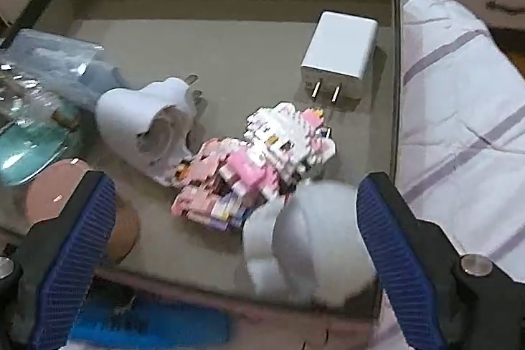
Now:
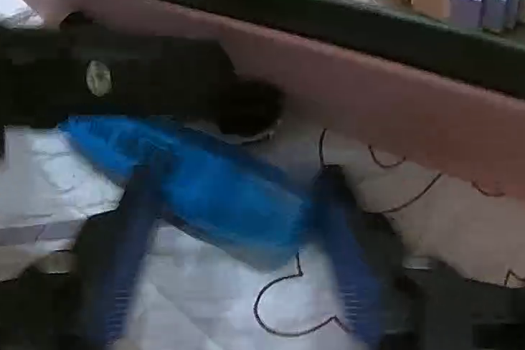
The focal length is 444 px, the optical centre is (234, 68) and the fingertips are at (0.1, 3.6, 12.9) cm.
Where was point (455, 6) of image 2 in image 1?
[215, 229]
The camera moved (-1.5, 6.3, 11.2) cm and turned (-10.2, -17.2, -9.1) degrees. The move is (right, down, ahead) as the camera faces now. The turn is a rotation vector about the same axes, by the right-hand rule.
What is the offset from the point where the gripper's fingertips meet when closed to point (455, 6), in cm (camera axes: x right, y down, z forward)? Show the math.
Same point in image 1: (215, 229)
Lens distortion: too large to triangulate
Estimated depth ≈ 11.3 cm
Right of the camera ≈ 6.2 cm
Down from the camera ≈ -1.7 cm
From the fingertips = (right, down, depth) - fingertips = (6.2, -1.7, 11.3) - (0.1, 3.6, 12.9) = (6.1, -5.3, -1.6) cm
Between the fingers? no
